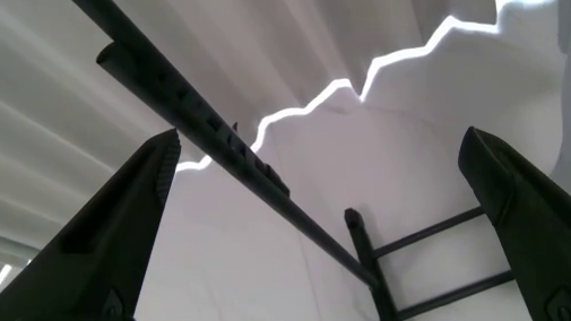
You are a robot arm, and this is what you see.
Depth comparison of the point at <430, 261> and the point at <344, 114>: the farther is the point at <344, 114>.
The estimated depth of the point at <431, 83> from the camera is 1009 millimetres.
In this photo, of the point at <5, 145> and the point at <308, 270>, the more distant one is the point at <5, 145>.
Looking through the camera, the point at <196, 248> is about 1082 millimetres away.
